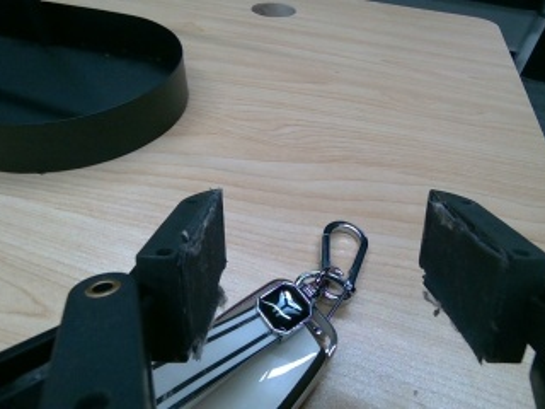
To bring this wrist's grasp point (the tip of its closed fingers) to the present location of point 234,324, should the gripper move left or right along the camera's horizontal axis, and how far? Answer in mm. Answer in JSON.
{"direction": "left", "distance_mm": 28}

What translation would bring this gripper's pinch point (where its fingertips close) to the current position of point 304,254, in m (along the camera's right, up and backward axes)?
(-0.001, -0.017, -0.059)

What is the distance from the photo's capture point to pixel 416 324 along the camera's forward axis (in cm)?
14.6

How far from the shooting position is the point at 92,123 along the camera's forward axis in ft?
0.64

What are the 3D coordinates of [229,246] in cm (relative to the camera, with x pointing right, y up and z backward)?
(-2.0, -1.9, -17.3)

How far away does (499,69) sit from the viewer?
0.33 m

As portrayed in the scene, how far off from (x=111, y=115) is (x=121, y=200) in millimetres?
45

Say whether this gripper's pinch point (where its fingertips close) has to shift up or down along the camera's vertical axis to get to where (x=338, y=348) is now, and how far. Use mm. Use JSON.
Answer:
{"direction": "down", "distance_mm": 48}

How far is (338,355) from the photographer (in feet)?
0.45

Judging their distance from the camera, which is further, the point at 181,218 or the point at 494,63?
the point at 494,63

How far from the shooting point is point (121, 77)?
27.8 cm

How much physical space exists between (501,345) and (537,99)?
1980 millimetres

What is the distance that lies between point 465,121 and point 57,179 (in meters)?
0.26

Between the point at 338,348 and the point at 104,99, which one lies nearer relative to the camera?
the point at 338,348

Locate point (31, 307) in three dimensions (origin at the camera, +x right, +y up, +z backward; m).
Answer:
(-0.094, -0.040, -0.150)

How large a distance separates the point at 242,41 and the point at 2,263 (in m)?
0.26

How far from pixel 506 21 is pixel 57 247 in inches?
70.69

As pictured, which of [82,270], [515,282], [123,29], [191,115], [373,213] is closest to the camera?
[515,282]

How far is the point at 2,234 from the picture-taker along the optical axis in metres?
0.17

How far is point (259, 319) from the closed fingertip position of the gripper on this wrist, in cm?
4.0

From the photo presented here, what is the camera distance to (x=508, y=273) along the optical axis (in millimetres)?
65

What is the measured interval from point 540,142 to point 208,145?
22.4cm

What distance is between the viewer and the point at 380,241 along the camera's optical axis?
17.6 centimetres

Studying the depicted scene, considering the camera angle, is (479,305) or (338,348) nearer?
(479,305)

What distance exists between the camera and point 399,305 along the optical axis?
0.15 m

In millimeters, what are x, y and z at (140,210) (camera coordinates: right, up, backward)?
(-65, -3, -188)

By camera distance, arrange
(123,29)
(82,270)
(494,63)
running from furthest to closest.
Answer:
(494,63), (123,29), (82,270)
